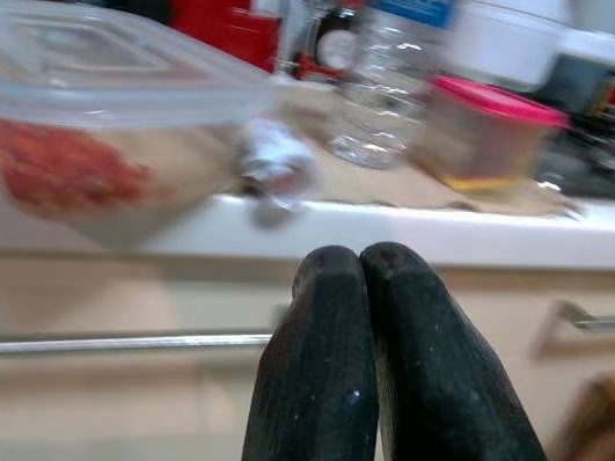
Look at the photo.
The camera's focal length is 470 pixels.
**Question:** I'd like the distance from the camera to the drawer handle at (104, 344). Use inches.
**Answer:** Around 10.2 in

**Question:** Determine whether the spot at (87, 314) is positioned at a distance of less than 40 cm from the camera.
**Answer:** Yes

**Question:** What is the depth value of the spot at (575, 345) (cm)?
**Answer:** Around 41.2 cm

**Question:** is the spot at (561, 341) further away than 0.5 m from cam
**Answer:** No

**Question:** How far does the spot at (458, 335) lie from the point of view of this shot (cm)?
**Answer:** Around 6.6 cm

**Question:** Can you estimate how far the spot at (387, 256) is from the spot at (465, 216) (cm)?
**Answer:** Around 22.2 cm

